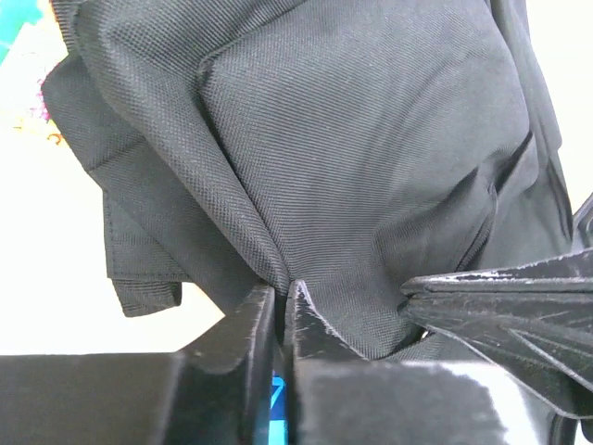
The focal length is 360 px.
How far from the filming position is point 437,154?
200 millimetres

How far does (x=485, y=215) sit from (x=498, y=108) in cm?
6.9

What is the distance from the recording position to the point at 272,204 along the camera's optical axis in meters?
0.137

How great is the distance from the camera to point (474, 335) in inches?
5.40

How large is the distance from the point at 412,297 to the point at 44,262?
0.178 m

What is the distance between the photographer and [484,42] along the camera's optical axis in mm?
214

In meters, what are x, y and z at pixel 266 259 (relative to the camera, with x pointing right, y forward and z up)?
(-0.012, 0.125, -0.012)

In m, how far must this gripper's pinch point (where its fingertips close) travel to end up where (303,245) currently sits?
0.018

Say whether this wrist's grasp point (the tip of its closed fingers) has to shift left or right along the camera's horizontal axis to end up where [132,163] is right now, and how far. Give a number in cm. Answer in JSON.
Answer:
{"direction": "left", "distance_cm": 5.1}

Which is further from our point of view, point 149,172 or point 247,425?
point 149,172

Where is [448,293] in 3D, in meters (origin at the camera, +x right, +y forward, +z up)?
(0.054, 0.134, -0.025)

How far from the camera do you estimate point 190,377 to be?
0.119 feet

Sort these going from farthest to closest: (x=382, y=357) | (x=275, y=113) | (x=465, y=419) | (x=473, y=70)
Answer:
(x=473, y=70) → (x=382, y=357) → (x=275, y=113) → (x=465, y=419)

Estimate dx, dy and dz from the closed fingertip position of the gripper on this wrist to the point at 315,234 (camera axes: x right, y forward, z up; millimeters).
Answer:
(14, 4, 21)

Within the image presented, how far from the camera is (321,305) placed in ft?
0.531

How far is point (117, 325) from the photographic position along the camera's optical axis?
199 mm

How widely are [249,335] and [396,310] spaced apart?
0.123 m

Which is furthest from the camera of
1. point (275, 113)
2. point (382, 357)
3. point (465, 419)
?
point (382, 357)

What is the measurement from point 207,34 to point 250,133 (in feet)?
0.116

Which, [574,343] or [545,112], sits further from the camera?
[545,112]

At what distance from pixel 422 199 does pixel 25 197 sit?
20.5 cm

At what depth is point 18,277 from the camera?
0.576 feet

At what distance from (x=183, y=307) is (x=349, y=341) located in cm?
10.4

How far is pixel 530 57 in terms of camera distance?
26.5cm

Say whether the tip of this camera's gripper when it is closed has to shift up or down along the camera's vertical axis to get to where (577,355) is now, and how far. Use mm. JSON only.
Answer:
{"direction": "down", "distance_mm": 19}

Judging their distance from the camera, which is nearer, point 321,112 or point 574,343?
point 574,343

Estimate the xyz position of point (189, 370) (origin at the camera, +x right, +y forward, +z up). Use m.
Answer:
(-0.011, 0.036, -0.014)
